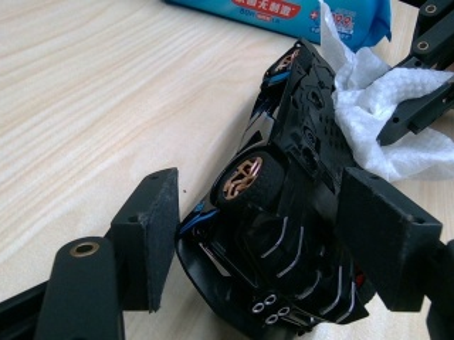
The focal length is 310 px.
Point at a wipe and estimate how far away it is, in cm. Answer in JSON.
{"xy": [423, 157], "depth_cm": 14.3}
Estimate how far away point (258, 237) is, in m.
0.080
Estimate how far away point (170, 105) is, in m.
0.192
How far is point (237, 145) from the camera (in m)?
0.181
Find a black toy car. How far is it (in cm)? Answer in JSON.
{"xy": [275, 274], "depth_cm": 8.1}
